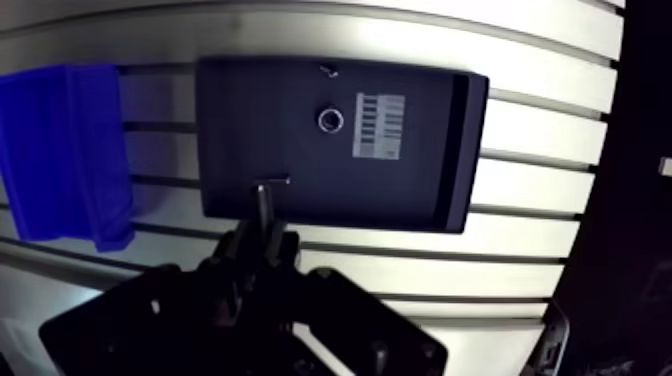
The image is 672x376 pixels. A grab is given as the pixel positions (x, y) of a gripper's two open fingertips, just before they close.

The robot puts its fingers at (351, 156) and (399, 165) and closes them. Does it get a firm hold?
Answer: No

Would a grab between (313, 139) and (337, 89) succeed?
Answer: Yes

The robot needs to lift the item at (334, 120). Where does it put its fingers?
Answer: [[306, 113], [356, 121]]

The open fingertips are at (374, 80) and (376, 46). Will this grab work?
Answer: Yes

